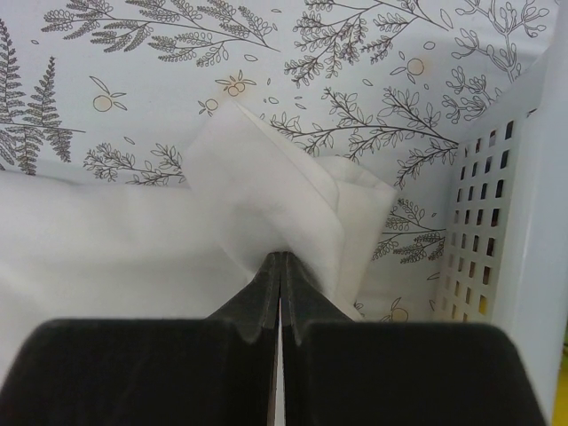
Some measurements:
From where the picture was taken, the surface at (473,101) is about 7.4 in away.
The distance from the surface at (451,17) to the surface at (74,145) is 8.0 in.
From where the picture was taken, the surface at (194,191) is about 6.7 in away.
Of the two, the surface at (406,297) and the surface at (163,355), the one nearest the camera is the surface at (163,355).
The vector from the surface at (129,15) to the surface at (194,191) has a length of 3.6 in.
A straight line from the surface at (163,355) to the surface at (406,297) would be 6.9 in long.
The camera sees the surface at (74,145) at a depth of 6.5 in.
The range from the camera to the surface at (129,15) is 6.6 in.
